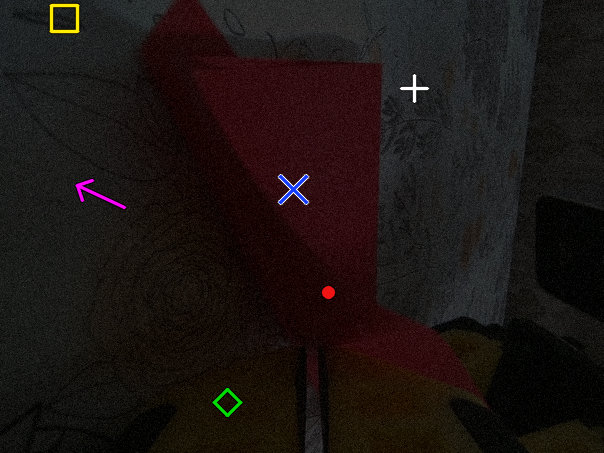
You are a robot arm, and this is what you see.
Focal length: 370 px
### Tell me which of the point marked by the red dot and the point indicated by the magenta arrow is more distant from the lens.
The point marked by the red dot.

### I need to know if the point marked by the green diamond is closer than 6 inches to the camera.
Yes.

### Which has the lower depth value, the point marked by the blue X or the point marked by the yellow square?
The point marked by the yellow square.

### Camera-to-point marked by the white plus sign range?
6.2 inches.

